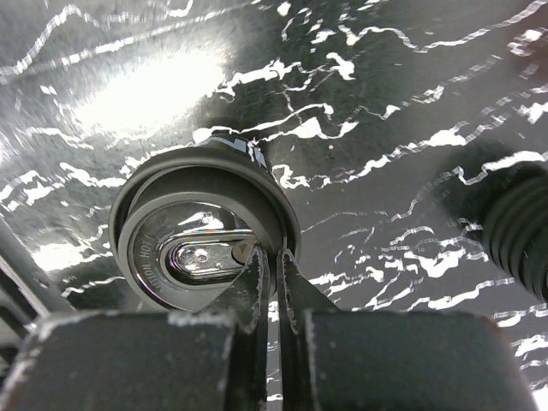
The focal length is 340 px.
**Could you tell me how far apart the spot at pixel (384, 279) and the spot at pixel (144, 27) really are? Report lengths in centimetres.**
Straight line: 28.6 centimetres.

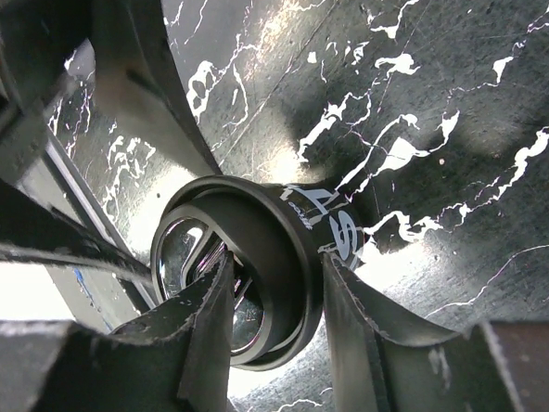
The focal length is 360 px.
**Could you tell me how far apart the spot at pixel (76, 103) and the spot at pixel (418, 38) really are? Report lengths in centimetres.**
Straight line: 33.6 centimetres.

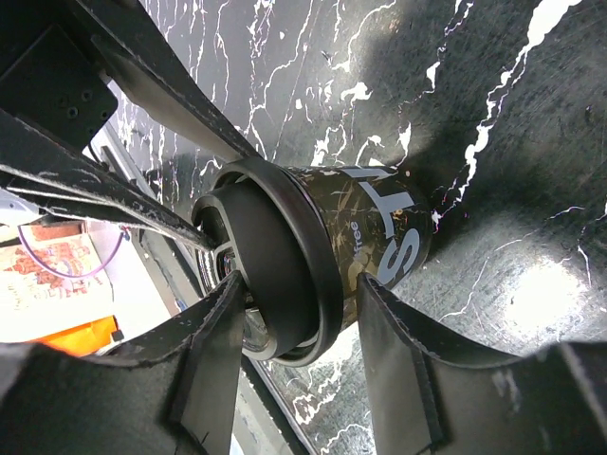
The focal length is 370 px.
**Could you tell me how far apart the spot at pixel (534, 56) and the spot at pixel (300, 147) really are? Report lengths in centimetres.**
Straight line: 15.4 centimetres.

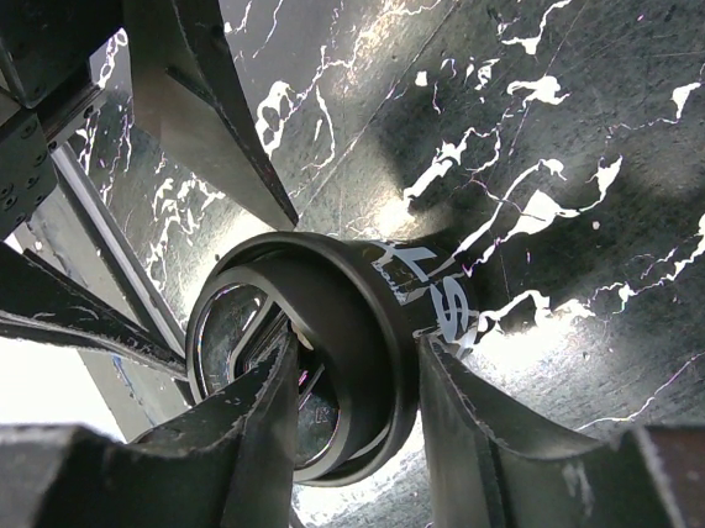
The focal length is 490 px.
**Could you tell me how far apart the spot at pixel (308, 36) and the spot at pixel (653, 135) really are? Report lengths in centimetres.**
Straight line: 17.2 centimetres.

